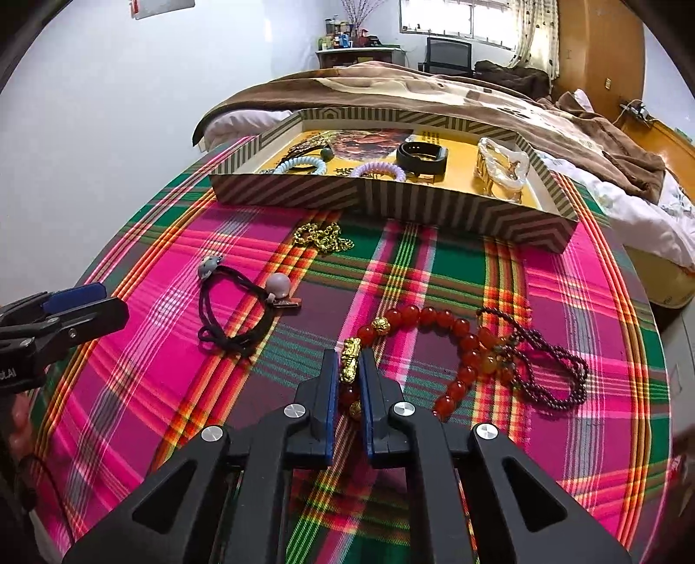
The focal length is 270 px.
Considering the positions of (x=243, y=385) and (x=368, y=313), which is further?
(x=368, y=313)

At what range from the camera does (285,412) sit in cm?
7.6

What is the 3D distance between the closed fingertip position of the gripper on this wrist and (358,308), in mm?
34

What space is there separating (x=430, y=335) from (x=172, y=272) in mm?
194

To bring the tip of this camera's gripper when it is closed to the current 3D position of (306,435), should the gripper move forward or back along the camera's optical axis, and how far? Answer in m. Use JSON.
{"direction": "back", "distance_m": 0.057}

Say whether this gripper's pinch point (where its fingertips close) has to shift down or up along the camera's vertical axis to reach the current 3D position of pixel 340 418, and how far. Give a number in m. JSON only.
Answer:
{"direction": "down", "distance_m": 0.022}

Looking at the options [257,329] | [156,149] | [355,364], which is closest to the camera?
[355,364]

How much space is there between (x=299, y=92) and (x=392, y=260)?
0.817m

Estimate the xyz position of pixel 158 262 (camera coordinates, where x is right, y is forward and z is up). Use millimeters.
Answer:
(-164, 192, 25)

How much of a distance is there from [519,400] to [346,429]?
0.288ft

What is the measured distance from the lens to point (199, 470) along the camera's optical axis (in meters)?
0.049

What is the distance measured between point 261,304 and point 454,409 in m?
0.122

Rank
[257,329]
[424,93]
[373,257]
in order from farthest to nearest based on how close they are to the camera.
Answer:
[424,93], [373,257], [257,329]

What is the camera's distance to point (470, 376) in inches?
4.56

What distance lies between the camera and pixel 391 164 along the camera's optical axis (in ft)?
0.768

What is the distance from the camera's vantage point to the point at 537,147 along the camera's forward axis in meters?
0.468

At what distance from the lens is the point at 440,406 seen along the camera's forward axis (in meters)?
0.109

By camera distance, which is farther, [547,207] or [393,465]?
[547,207]

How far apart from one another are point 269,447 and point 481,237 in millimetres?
192

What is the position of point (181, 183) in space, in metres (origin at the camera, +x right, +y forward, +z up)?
(-0.223, 0.293, 0.147)

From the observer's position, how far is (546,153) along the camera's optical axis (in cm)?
42.5

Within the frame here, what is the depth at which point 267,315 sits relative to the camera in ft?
0.488

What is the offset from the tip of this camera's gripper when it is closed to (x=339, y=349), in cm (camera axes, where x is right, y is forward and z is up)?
(-0.4, 0.6, 0.6)

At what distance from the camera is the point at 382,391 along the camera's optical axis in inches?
3.51

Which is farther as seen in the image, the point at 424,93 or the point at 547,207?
the point at 424,93

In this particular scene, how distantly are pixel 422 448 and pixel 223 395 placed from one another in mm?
104

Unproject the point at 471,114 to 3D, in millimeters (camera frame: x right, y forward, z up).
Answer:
(365, 590, 514)
